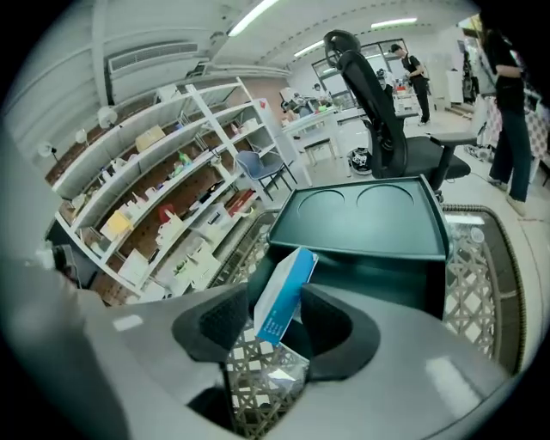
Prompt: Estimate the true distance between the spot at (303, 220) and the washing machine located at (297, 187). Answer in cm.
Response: Not visible.

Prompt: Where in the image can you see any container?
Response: (370, 227)

